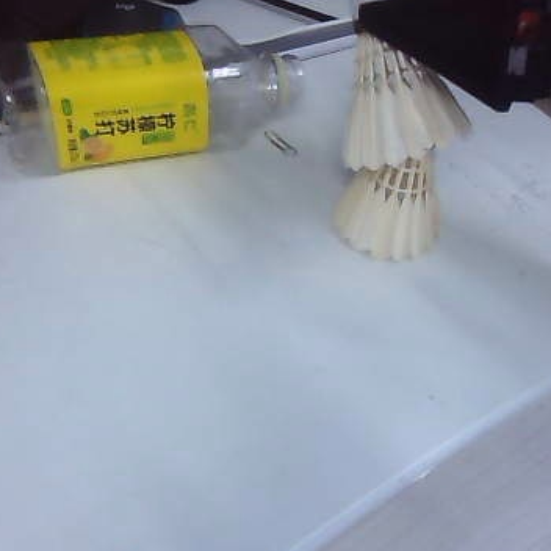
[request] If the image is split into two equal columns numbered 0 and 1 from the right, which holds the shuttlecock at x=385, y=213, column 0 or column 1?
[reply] column 0
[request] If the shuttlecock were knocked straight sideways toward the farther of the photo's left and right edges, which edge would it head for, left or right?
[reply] left
